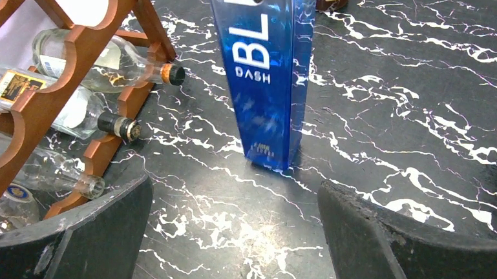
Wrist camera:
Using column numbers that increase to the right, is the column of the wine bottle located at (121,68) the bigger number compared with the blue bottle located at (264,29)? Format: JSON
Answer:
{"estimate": "no"}
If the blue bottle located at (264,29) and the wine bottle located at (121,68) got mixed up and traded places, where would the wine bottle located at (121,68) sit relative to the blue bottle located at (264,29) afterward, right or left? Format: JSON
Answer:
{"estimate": "right"}
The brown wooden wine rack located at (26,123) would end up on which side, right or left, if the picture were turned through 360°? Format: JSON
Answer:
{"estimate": "left"}
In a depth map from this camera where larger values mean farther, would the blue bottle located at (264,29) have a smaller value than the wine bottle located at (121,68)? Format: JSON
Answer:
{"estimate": "yes"}
